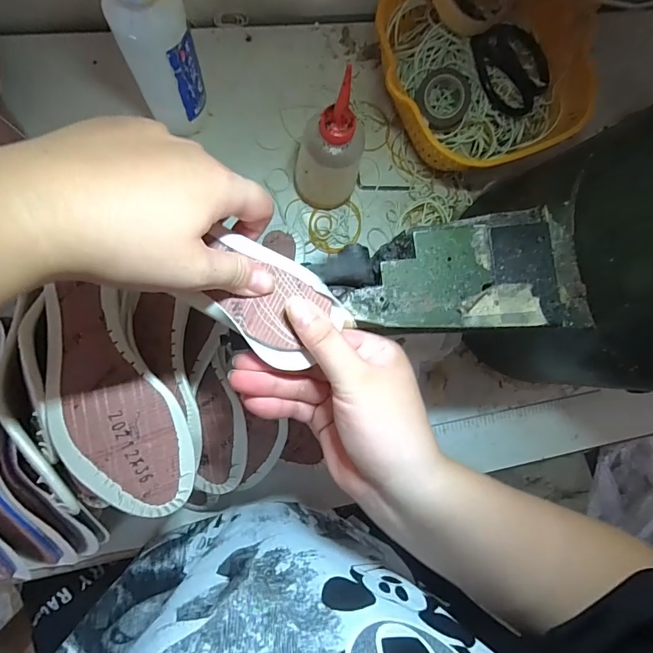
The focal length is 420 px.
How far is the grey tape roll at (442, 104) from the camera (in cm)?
42.1
